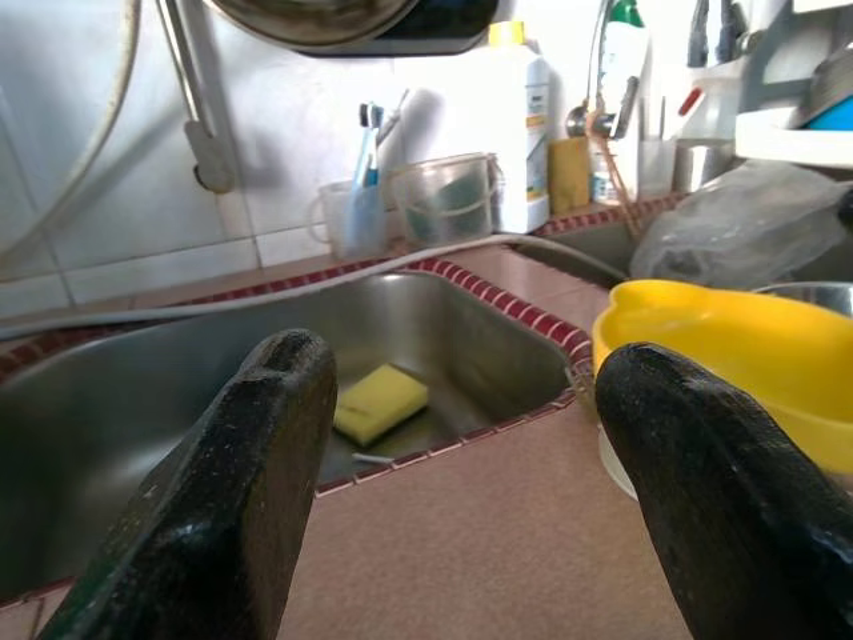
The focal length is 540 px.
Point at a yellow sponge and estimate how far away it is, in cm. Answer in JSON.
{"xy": [383, 399], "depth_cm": 55.2}
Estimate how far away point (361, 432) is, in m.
0.52
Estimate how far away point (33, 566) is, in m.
0.37
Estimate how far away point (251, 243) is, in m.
0.59
